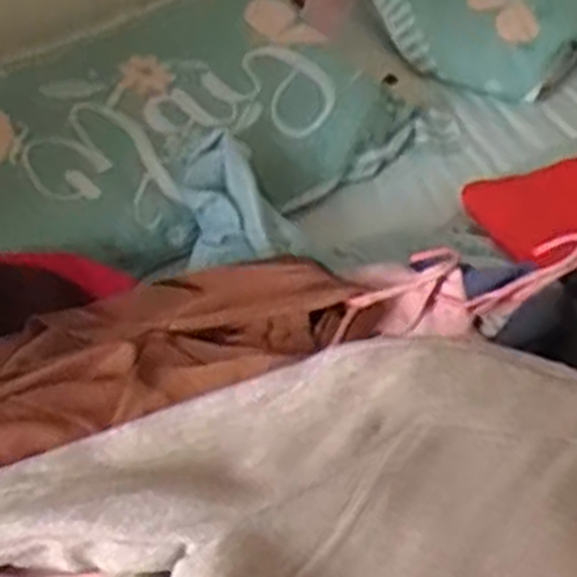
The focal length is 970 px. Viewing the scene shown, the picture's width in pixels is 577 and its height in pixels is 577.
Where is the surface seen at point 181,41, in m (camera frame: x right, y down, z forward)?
(-0.143, -0.328, 1.320)

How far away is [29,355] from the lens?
931 mm

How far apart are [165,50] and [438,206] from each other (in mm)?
423

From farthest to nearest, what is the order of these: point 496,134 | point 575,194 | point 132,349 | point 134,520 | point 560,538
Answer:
point 496,134
point 575,194
point 132,349
point 134,520
point 560,538

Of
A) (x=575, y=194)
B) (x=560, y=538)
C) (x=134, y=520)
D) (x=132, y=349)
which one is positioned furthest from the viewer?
(x=575, y=194)

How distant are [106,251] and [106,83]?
10.03 inches

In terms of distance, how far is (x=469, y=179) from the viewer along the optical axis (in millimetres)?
1253

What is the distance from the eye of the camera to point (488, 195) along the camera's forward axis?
1197 mm

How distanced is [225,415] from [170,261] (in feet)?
1.752

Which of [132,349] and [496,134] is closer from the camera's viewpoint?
[132,349]

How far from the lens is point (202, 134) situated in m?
1.196

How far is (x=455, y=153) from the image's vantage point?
128.5cm

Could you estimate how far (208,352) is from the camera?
86.1 cm

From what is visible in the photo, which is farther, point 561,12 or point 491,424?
point 561,12

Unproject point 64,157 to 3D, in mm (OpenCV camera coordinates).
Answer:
(-271, -158, 1193)

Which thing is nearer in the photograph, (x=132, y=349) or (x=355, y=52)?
(x=132, y=349)

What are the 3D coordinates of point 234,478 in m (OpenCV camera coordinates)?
(-0.033, 0.119, 0.602)

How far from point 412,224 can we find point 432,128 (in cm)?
18.0

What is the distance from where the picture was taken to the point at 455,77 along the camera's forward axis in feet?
4.445

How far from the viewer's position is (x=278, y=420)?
24.88 inches

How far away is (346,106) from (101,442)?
64.6 centimetres

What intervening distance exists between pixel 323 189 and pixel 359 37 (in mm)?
299

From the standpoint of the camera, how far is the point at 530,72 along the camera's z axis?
1.325 metres
